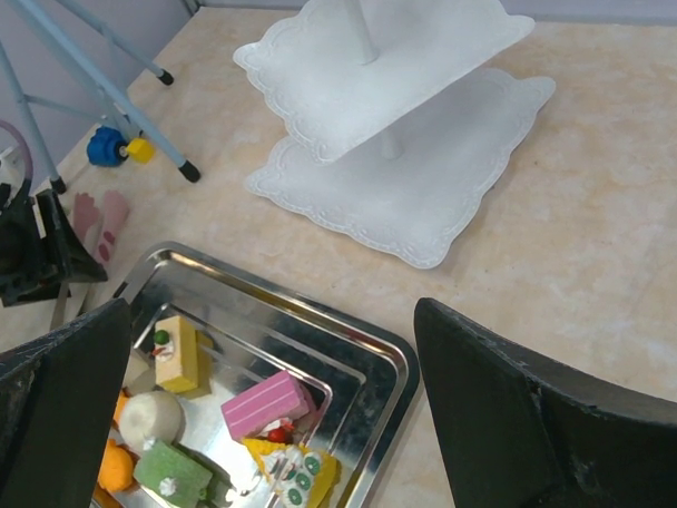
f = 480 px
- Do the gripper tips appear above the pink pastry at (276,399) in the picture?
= yes
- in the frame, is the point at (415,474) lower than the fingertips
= yes
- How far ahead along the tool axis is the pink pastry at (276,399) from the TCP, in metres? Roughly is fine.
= 0.08
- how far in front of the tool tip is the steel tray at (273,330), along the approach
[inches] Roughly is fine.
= 6
